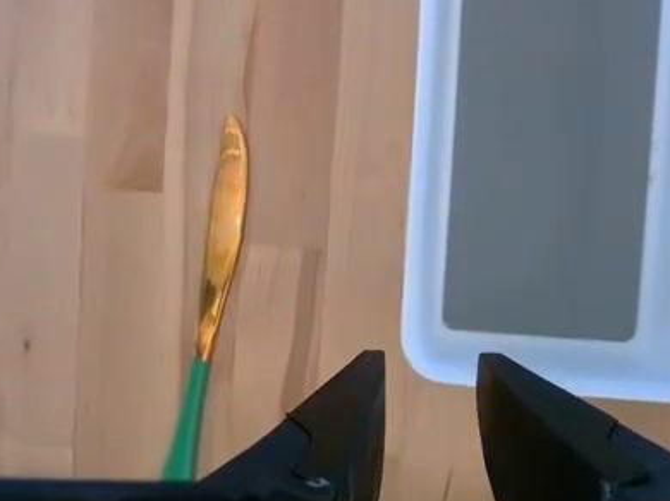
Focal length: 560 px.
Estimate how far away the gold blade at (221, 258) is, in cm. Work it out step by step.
Physical size: about 12.7 cm
Edges: (209, 358), (238, 125)
Apparent size = sqrt((238 - 209)^2 + (358 - 125)^2) = 235 px
Depth = focal length * physical size / apparent size = 560 * 12.7 / 235 = 30.3 cm
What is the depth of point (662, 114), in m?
0.26
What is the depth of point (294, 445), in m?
0.07
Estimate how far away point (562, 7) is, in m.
0.27
